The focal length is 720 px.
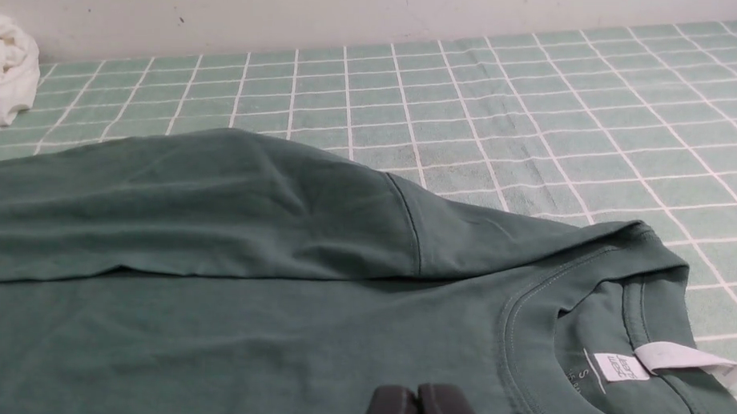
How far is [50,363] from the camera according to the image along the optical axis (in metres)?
0.35

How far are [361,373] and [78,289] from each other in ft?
0.57

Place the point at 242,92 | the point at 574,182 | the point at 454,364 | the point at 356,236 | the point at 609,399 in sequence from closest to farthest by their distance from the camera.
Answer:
the point at 609,399 → the point at 454,364 → the point at 356,236 → the point at 574,182 → the point at 242,92

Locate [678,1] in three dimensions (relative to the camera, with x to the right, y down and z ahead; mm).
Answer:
(305, -202, 721)

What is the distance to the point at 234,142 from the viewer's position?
483 millimetres

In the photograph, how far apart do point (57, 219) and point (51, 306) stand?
0.08 m

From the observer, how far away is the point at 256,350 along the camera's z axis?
0.35 metres

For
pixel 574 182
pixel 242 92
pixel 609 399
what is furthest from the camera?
pixel 242 92

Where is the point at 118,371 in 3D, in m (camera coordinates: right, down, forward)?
(-0.119, 0.078, 0.346)

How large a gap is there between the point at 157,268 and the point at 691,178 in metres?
0.34

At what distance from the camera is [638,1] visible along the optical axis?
0.72 m

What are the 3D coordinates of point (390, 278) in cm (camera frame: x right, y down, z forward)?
(1.2, 3.9, 39.7)

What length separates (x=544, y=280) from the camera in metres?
0.38

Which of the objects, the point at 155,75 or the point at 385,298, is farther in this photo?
the point at 155,75

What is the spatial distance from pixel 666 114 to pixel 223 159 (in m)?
0.33

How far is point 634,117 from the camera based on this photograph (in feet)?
1.82

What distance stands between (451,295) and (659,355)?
106 mm

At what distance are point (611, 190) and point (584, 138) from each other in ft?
0.26

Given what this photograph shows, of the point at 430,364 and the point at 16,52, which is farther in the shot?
the point at 16,52

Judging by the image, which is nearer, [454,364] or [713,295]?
[454,364]

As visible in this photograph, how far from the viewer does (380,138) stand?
0.55m

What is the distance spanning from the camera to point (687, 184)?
0.46 m

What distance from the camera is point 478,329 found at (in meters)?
0.35
